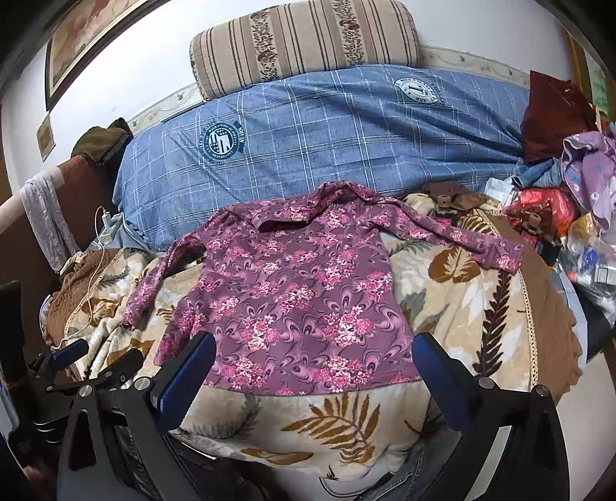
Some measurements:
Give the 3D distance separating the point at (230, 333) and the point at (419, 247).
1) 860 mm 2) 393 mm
2) 393 mm
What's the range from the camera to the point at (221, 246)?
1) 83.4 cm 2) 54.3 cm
2) 54.3 cm
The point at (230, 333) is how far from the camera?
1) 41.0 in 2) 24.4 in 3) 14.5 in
3) 14.5 in
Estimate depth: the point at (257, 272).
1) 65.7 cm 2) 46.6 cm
2) 46.6 cm
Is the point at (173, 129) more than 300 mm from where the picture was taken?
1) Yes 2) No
1) Yes
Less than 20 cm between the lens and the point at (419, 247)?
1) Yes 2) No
2) No
